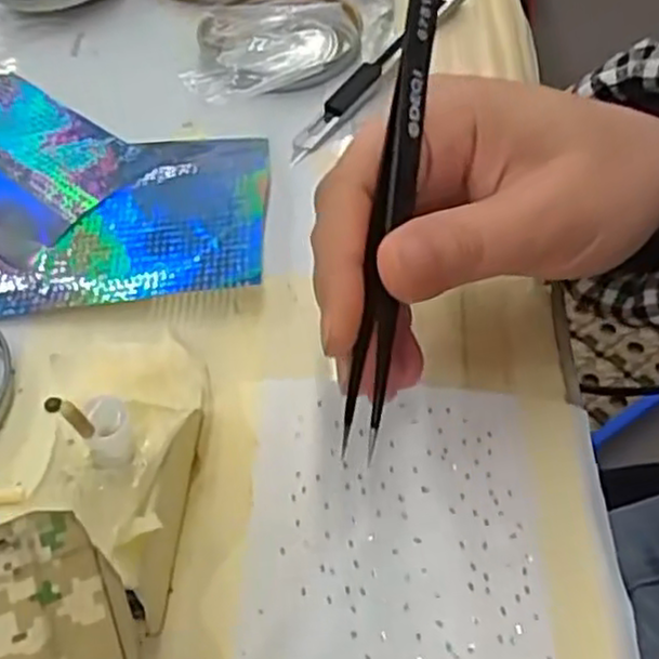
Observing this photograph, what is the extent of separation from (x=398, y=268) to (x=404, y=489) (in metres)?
0.08

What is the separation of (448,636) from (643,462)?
32.5 centimetres

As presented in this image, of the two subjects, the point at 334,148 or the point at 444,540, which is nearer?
the point at 444,540

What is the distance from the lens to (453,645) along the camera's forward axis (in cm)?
20.8

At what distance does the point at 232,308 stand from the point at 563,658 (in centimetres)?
15.9

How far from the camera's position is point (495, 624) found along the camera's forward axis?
0.695ft

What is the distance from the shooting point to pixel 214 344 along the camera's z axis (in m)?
0.28

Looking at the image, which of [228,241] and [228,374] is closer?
[228,374]

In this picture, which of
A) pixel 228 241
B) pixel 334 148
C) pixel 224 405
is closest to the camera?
pixel 224 405

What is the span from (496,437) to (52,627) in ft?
0.54

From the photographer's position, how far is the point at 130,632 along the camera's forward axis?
0.390 feet

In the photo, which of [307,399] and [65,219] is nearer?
[307,399]

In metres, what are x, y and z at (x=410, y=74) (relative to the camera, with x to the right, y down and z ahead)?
(0.020, -0.065, 0.212)

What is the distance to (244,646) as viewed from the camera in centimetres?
20.7

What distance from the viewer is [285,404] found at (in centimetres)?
26.0

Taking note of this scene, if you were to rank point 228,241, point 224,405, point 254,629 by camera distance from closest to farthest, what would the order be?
point 254,629
point 224,405
point 228,241

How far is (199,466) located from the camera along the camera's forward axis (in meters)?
0.24

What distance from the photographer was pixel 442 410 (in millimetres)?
258

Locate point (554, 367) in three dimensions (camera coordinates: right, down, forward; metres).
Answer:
(0.074, 0.014, 0.269)

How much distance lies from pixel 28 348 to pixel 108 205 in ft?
0.24

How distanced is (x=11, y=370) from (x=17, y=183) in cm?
9.5

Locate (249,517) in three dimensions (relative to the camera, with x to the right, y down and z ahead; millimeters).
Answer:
(-25, 58, 233)

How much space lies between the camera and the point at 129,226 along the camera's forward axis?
30.9cm
